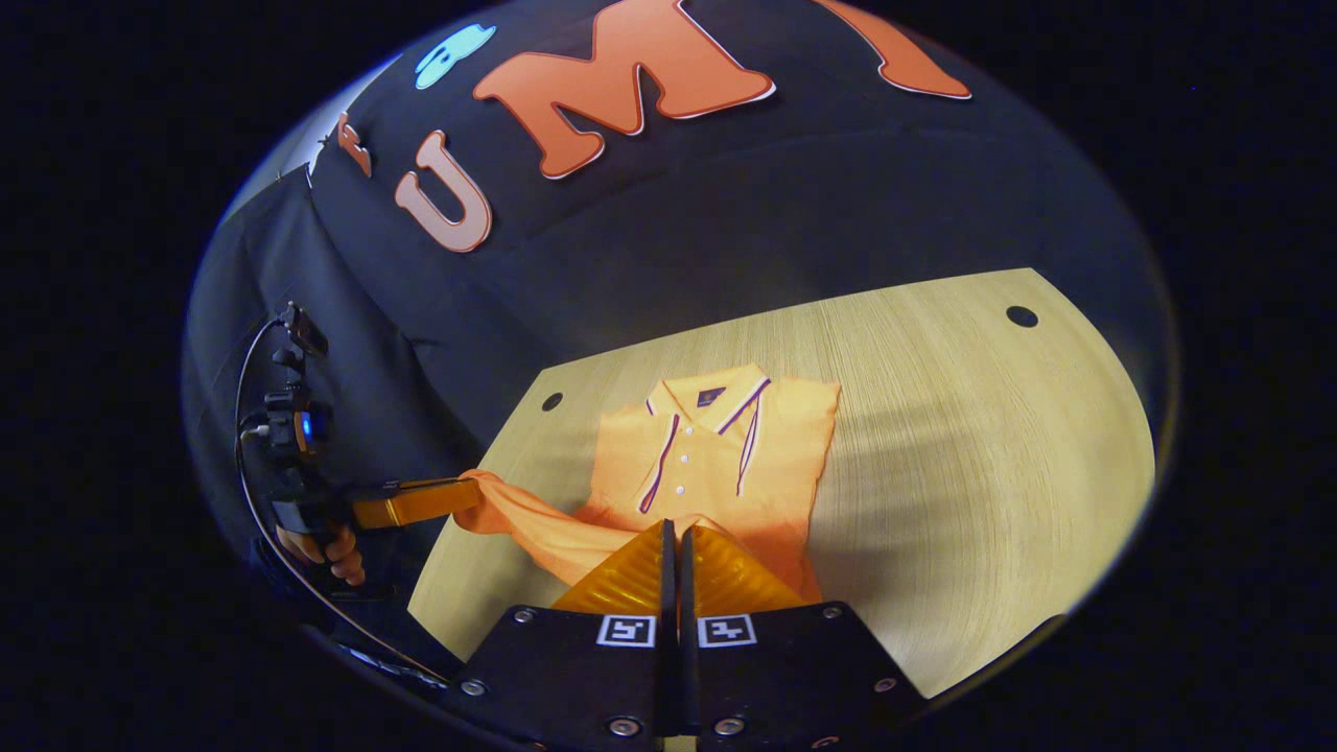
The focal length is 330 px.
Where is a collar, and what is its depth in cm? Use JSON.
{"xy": [745, 379], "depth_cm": 42.2}
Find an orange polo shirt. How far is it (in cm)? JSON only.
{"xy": [707, 452], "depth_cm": 35.7}
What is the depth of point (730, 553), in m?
0.11
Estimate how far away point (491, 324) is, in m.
0.71
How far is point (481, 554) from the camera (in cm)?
36.9
